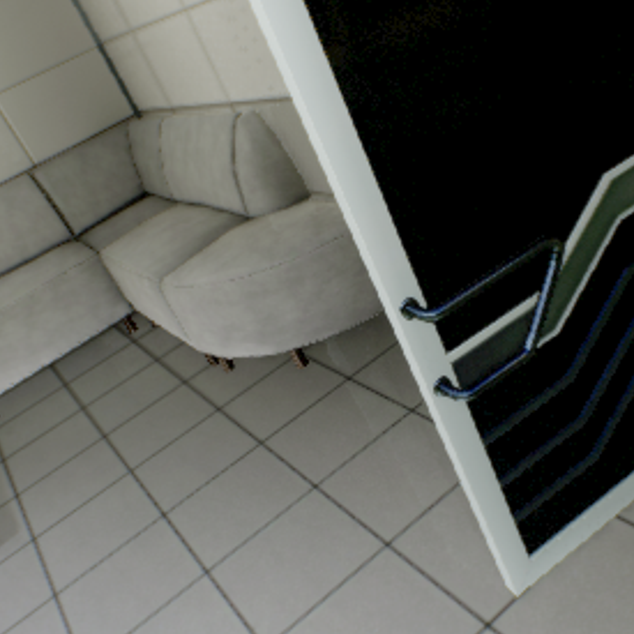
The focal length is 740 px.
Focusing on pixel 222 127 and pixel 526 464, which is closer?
pixel 526 464

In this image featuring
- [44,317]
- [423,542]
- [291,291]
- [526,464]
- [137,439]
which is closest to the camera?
[526,464]

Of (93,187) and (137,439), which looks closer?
(137,439)

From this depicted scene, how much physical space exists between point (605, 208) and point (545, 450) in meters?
0.63

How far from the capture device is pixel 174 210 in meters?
4.79

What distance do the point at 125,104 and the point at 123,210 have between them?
0.80 metres

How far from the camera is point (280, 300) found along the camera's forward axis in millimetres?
3403

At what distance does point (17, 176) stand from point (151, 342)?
162cm

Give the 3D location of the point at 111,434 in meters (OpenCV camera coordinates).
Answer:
(-1.06, 0.63, 3.94)

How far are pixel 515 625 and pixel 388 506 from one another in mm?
711

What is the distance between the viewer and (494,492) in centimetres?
183

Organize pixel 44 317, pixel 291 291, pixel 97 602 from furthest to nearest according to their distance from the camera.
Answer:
pixel 44 317 → pixel 291 291 → pixel 97 602

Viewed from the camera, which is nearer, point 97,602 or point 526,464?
point 526,464

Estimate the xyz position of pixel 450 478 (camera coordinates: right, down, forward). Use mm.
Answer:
(476, 573, 2519)

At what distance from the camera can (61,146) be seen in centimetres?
549

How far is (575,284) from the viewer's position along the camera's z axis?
5.84 feet

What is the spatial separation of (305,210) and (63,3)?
284 centimetres

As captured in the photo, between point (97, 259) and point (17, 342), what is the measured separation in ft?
2.32

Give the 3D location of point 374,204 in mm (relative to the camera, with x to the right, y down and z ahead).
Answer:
(123, -222, 1500)

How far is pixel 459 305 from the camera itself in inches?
59.9

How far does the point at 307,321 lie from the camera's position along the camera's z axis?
3.44 m

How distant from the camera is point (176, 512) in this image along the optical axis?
306 cm

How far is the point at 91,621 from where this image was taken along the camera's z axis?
2.70m
